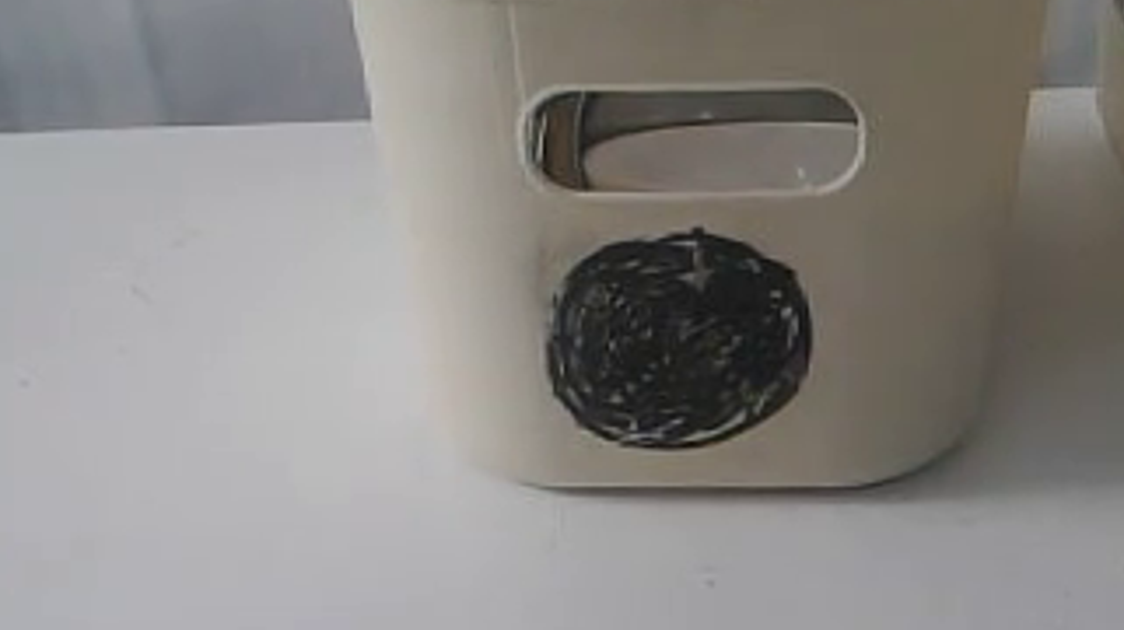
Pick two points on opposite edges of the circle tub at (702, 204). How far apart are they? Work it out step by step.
Actual size ≈ 15.6 cm
Opposite edges: (376, 119), (1024, 119)
Size in the image = 1024 - 376 = 648 px
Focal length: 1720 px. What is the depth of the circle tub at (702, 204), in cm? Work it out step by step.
Distance from the camera = focal length · actual size / size in the image = 1720 · 15.6 / 648 = 41.4 cm
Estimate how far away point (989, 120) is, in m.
0.408
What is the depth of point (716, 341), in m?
0.431
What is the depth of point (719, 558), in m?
0.445
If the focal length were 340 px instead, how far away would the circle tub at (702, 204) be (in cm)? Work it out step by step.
Distance from the camera = focal length · actual size / size in the image = 340 · 15.6 / 648 = 8.2 cm
